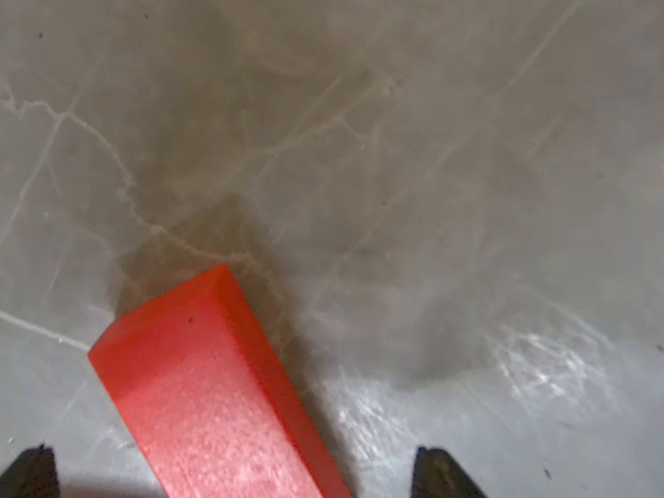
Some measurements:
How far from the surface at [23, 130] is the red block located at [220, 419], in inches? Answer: roughly 2.7 in
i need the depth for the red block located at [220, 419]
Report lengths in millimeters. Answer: roughly 106 mm
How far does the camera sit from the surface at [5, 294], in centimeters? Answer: roughly 11.6 cm
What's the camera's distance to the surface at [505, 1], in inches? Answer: roughly 4.0 in
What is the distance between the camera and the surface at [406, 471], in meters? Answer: roughly 0.130 m
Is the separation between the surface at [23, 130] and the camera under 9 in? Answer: yes
